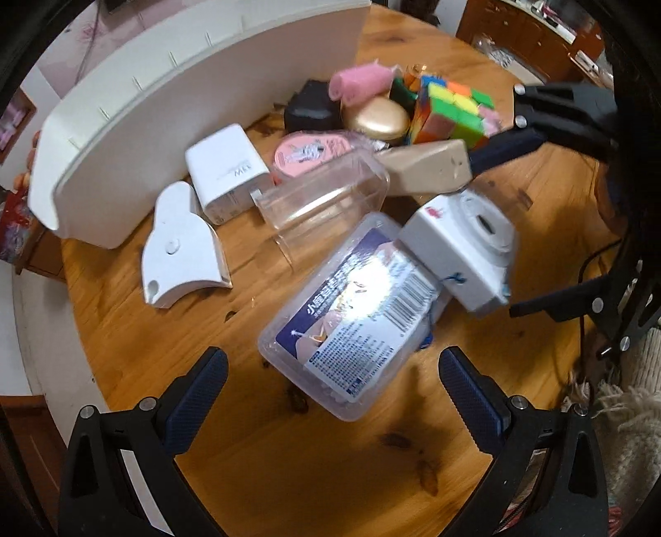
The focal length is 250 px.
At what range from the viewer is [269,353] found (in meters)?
0.13

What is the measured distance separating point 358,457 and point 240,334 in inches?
4.51

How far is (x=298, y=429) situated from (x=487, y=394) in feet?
0.39

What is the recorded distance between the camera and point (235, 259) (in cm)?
16.6

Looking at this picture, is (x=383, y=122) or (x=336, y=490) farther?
(x=383, y=122)

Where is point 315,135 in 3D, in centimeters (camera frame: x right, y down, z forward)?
(-1.2, -10.4, 16.7)

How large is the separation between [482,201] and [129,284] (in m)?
0.26

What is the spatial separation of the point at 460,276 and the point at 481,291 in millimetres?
14

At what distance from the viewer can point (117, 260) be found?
0.531 feet

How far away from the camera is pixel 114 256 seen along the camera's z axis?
163 millimetres

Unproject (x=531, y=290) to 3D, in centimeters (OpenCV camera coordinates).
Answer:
(17.1, 1.2, 16.8)

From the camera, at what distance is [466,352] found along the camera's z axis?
0.511 ft

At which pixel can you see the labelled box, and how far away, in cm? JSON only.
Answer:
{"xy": [351, 314], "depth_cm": 13.0}

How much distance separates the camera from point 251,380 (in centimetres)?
14.8

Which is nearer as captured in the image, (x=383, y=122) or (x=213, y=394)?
(x=213, y=394)

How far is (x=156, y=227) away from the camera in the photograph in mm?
149

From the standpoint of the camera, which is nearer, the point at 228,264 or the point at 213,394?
the point at 213,394

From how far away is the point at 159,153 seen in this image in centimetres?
13.0
